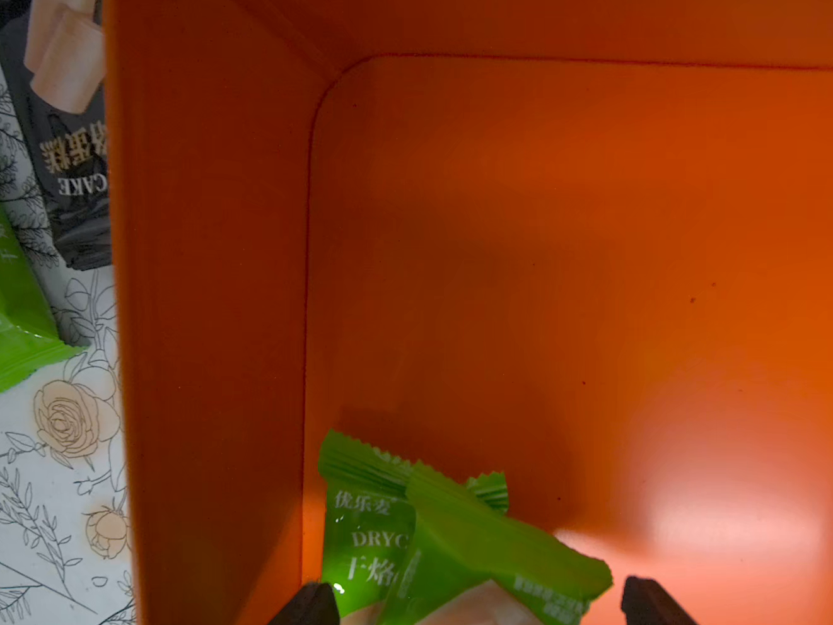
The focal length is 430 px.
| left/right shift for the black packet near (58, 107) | 0.109 metres to the left |
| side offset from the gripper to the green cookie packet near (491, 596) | 0.004 metres to the right |
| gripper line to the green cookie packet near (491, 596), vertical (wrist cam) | 0.004 metres up |
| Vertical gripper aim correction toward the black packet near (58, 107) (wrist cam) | up |
